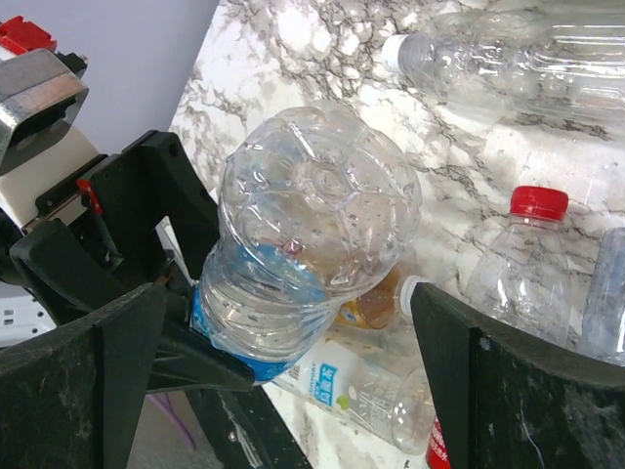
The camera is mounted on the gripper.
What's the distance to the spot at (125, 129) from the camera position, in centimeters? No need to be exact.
Estimated at 69 centimeters.
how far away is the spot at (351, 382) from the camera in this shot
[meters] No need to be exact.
About 0.31 meters.
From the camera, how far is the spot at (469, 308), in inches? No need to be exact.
That's 5 inches.
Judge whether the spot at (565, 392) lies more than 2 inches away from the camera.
yes
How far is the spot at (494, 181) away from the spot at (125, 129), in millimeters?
About 592 millimeters apart.
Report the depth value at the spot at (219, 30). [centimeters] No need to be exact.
Roughly 61 centimeters from the viewpoint.
